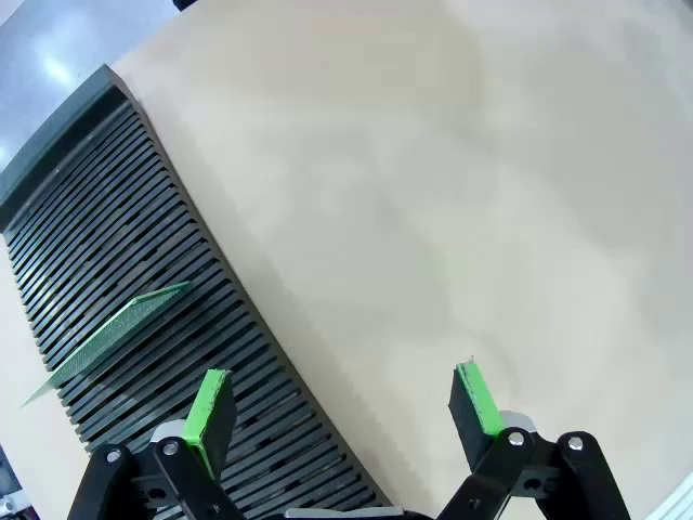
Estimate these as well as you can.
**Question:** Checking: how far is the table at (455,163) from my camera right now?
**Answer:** approx. 0.253 meters

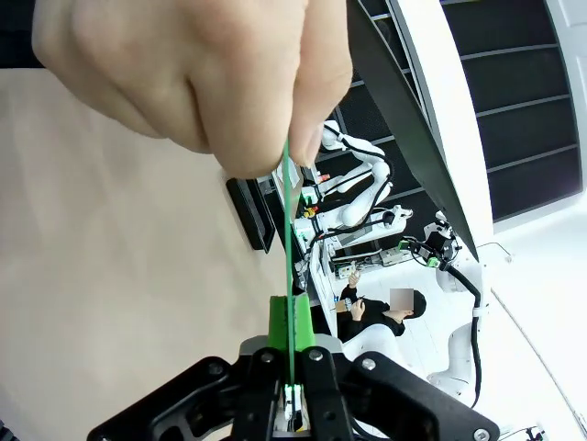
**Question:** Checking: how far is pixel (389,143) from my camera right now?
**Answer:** approx. 4.345 meters

